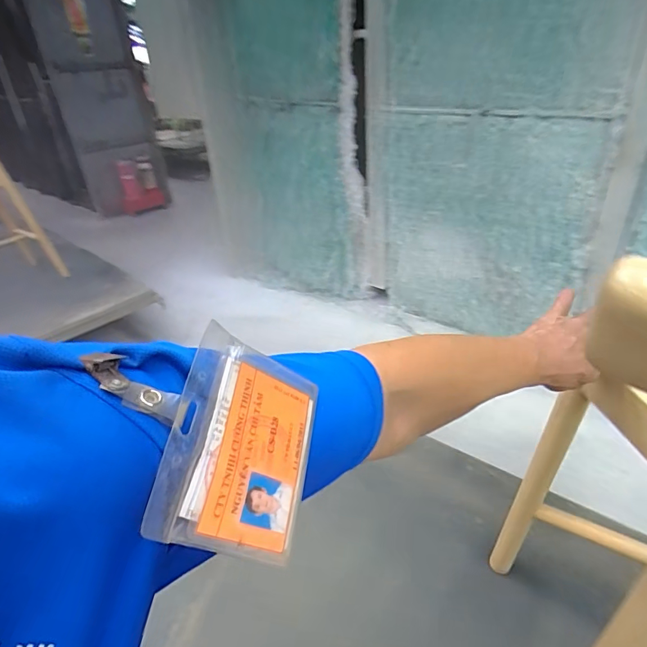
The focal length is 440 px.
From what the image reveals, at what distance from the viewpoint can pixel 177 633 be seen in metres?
0.838

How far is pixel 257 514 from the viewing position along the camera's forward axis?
0.212 m

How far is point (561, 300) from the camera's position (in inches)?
20.32

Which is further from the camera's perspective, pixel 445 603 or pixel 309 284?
pixel 309 284

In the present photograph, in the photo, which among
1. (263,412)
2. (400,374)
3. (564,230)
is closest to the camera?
(263,412)

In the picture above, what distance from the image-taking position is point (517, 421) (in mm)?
1728

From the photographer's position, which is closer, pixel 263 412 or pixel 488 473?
pixel 263 412

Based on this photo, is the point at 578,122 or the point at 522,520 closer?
the point at 522,520

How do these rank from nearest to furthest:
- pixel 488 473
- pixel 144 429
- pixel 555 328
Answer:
1. pixel 144 429
2. pixel 555 328
3. pixel 488 473

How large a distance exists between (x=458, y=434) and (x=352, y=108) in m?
1.561

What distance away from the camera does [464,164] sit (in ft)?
5.877

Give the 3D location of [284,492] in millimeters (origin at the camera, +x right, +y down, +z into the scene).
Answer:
(-20, 87, 225)

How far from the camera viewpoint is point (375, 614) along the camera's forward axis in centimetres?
84.6

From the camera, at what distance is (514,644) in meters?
0.771

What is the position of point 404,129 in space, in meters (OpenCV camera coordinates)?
(0.353, -0.848, 1.912)

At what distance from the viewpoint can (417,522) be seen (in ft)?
3.285

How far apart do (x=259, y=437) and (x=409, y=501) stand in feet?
3.069

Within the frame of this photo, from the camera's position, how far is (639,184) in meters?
1.461

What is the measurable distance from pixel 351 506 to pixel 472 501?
0.958 ft

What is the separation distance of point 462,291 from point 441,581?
56.86 inches

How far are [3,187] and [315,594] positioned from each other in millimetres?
2213

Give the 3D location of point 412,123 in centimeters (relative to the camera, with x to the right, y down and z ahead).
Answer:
(38.0, -85.2, 186.3)

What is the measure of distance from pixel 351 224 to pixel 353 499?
166.6 cm
